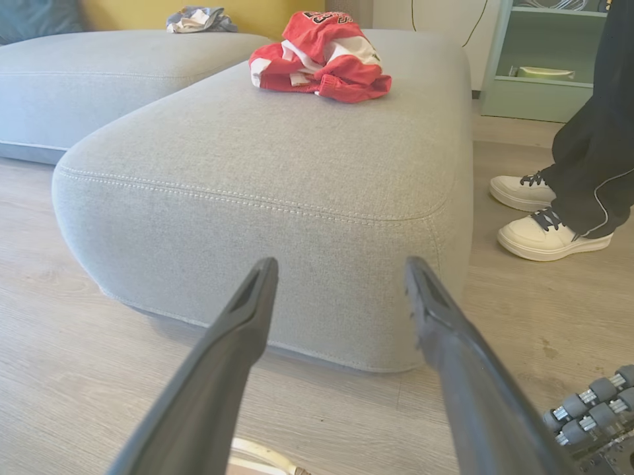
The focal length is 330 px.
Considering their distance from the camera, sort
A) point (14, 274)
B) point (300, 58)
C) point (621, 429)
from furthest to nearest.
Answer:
1. point (14, 274)
2. point (300, 58)
3. point (621, 429)

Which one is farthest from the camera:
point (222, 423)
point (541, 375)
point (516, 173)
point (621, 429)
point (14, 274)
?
point (516, 173)

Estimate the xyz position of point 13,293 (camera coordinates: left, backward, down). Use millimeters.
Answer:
(653, -742, 120)

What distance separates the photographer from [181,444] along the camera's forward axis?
5.9 centimetres

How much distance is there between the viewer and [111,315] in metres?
0.682

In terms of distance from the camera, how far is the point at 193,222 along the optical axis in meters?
0.371

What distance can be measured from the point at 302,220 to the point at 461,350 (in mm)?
268

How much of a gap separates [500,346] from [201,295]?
1.692 feet

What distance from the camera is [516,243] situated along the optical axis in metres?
0.718

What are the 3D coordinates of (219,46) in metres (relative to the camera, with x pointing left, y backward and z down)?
(0.270, -0.908, -0.532)

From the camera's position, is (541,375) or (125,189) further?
(541,375)

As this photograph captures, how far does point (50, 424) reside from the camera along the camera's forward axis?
519mm

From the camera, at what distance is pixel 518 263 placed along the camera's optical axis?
2.365 feet

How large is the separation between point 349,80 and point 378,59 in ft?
0.167

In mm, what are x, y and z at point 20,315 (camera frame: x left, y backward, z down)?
(596, -693, 157)

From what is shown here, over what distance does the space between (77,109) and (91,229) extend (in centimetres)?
68.3

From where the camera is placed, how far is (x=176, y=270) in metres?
0.425

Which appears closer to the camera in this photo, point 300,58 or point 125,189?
point 125,189

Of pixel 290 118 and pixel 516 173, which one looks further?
pixel 516 173

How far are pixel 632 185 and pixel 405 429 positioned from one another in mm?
643

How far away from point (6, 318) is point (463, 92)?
999mm

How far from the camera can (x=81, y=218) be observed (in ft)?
1.420

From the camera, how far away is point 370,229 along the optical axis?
311 millimetres
